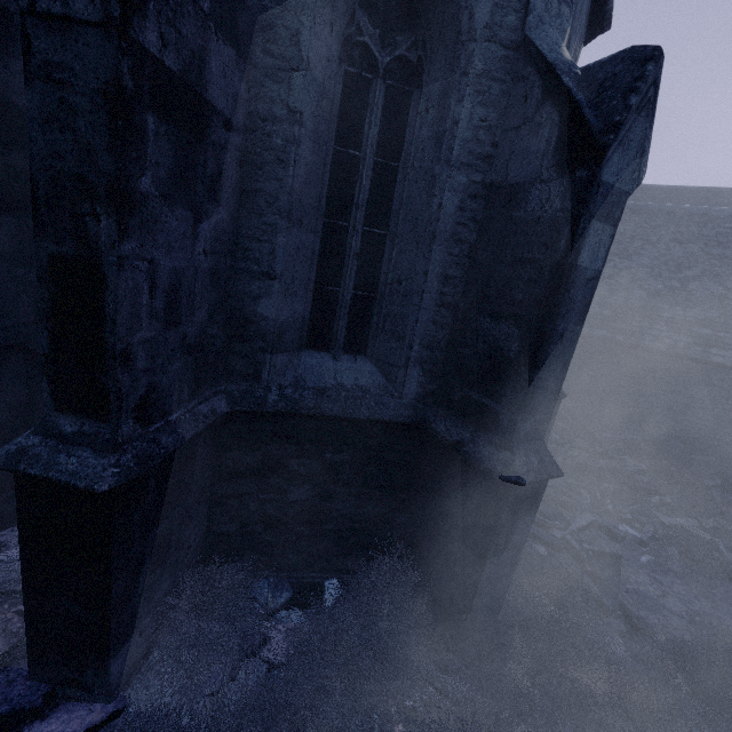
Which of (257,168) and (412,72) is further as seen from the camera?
(412,72)

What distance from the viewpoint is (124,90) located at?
1.80 metres

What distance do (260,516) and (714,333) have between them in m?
16.2

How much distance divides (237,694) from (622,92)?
5.55m

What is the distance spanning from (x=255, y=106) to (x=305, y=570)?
444cm

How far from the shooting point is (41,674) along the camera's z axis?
8.73 ft

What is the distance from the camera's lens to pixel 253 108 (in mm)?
2922

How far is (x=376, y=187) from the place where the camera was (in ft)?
12.1

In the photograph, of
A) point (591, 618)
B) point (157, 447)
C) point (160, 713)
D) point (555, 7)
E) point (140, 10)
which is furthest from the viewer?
point (591, 618)

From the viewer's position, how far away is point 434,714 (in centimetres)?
312

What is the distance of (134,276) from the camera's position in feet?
6.98

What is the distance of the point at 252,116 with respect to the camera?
9.63ft

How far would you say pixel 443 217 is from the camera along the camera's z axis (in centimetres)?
339

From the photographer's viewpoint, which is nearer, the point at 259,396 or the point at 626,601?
the point at 259,396

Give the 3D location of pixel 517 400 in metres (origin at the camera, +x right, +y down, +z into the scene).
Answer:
(1.30, 0.30, 3.13)

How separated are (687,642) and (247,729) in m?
5.17

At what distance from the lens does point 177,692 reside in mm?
2945

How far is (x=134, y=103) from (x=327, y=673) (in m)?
4.22

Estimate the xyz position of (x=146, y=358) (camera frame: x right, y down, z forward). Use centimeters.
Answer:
(-143, -5, 238)

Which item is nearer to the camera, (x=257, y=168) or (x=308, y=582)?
(x=257, y=168)

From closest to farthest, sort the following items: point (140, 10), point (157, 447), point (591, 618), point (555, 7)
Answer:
point (140, 10)
point (157, 447)
point (555, 7)
point (591, 618)

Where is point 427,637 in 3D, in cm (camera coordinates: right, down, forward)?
(62, 275, 371)

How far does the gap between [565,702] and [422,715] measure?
1516 mm
